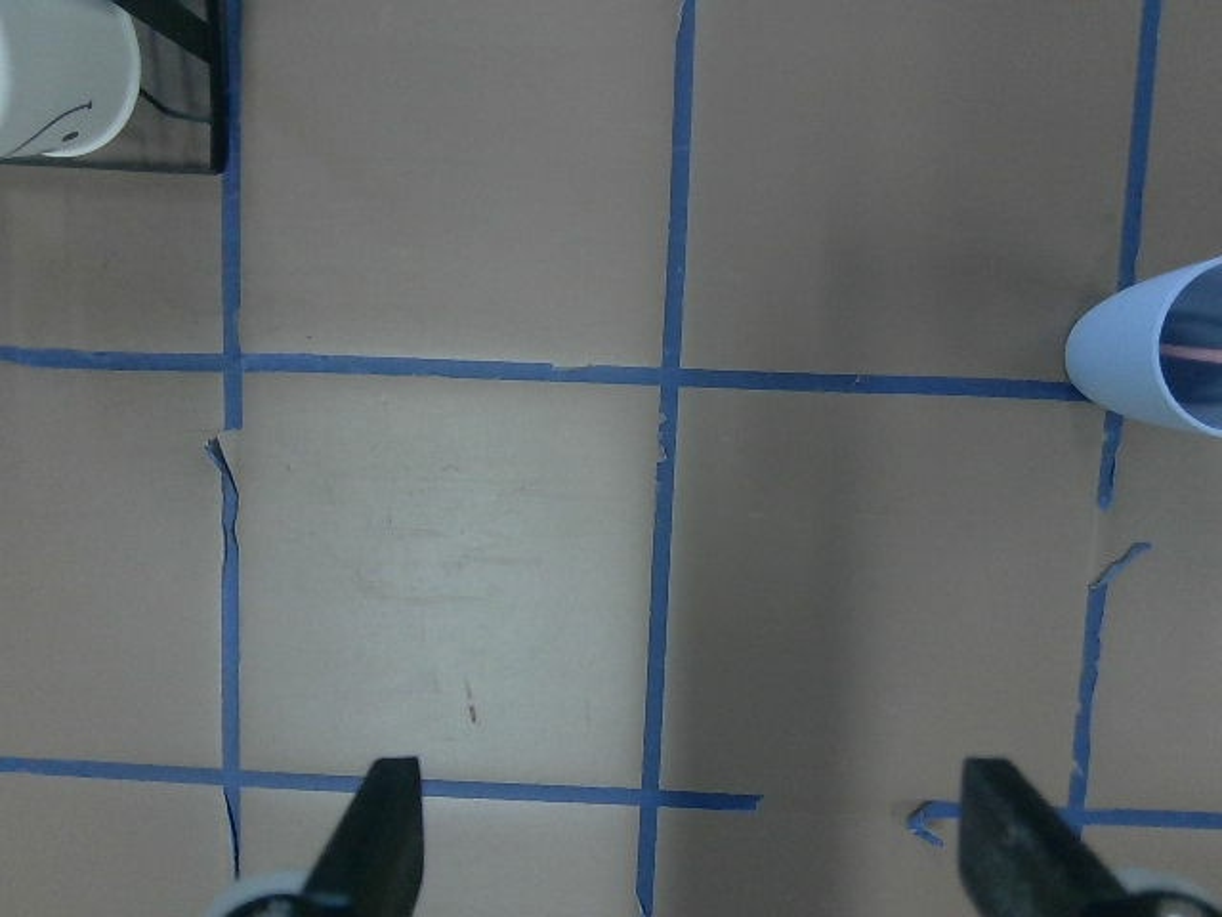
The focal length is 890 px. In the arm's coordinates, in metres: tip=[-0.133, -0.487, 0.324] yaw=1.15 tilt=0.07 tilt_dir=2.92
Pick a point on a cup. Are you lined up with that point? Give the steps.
Cup: pixel (1156, 354)
Spot straight below the gripper: (652, 538)
Offset right in the picture: about 0.216 m
Offset up in the picture: about 0.089 m
Picture right, in the arm's axes = (cos(yaw), sin(yaw)) = (cos(1.15), sin(1.15)) = (0.408, 0.913)
Picture up, in the arm's axes = (-sin(yaw), cos(yaw)) = (-0.913, 0.408)
Move = offset right * picture right + offset up * picture up = 0.216 * (0.408, 0.913) + 0.089 * (-0.913, 0.408) = (0.007, 0.234) m
Goal = tip + move = (-0.133, -0.487) + (0.007, 0.234) = (-0.126, -0.253) m
Distance to move = sqrt(0.007^2 + 0.234^2) = 0.234 m
Lined up (within 0.02 m)? 0.234 >= 0.02, so no
